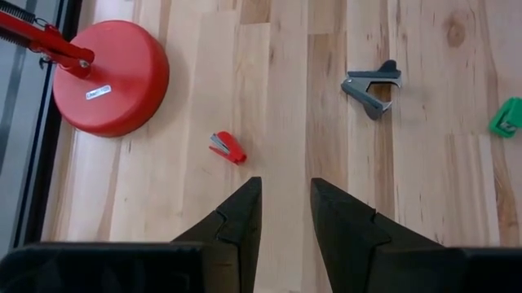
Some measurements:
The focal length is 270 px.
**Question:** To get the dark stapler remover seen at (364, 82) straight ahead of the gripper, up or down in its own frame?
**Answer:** up

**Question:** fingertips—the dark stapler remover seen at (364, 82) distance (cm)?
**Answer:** about 20.4 cm

